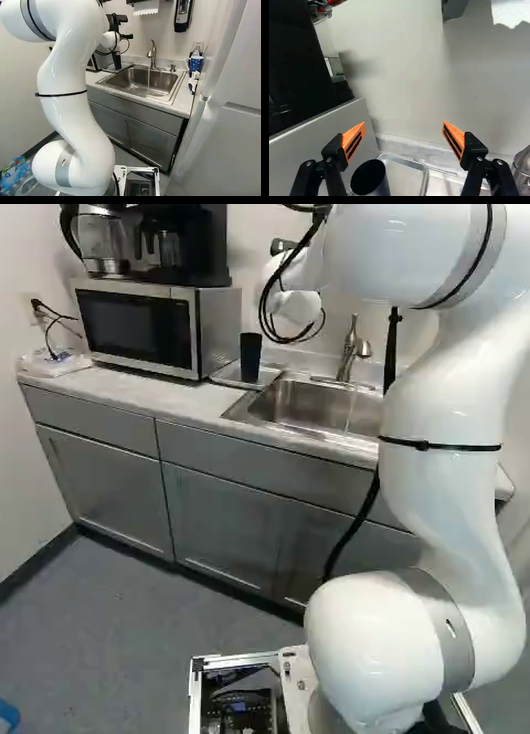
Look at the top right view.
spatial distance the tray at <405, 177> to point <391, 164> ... 9.0 centimetres.
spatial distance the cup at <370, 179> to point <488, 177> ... 31.3 centimetres.
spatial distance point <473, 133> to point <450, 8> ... 36.6 centimetres.
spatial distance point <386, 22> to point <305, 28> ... 22.2 centimetres.
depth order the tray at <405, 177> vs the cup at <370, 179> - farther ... The tray.
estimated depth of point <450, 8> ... 19.4 centimetres.
